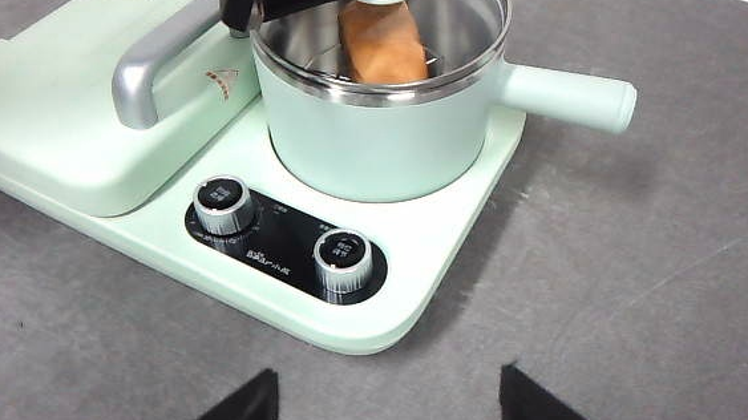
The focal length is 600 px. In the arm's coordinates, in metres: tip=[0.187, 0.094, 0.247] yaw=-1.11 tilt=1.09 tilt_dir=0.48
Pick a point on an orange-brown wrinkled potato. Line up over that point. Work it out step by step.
Orange-brown wrinkled potato: at (381, 44)
Where the gripper would land: below the picture
Offset right in the picture ≈ -0.007 m
Offset up in the picture ≈ 0.264 m
Picture right, in the arm's axes = (cos(yaw), sin(yaw)) = (cos(-1.11), sin(-1.11)) = (0.445, -0.896)
Picture up, in the arm's axes = (-sin(yaw), cos(yaw)) = (0.896, 0.445)
Move = offset right × picture right + offset up × picture up = -0.007 × (0.445, -0.896) + 0.264 × (0.896, 0.445) = (0.233, 0.124) m
Target = tip + move = (0.187, 0.094) + (0.233, 0.124) = (0.420, 0.218) m
Length of the move = √(0.233² + 0.124²) = 0.264 m
Lined up already (within 0.02 m)? 0.264 ≥ 0.02, so no
